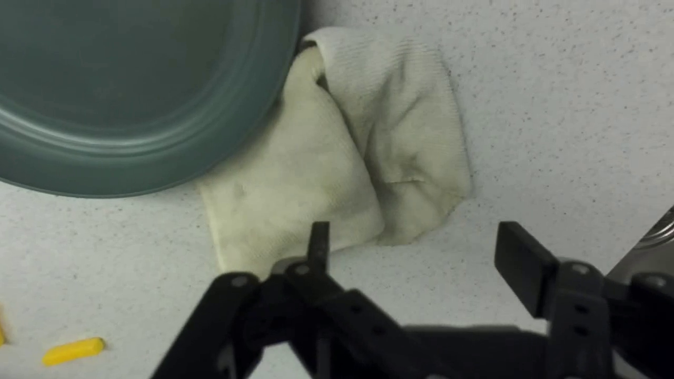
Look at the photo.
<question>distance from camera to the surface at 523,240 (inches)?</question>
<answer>5.5 inches or so.</answer>
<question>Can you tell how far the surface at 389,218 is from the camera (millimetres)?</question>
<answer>Its depth is about 277 millimetres.</answer>
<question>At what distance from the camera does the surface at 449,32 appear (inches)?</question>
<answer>Maybe 9.0 inches.</answer>
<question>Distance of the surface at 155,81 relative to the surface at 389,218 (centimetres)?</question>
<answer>Straight line: 17.5 centimetres.</answer>
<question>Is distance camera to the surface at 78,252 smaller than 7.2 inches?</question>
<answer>Nope</answer>
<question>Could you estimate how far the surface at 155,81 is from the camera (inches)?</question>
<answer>It's 9.1 inches away.</answer>
